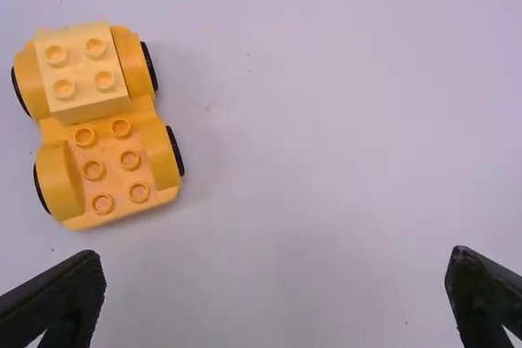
How far left/right must the TCP travel to sit in line with the black wheel at <170, 133>? -> 50 millimetres left
What's the camera's distance to the black wheel at <170, 133>? -> 173 millimetres
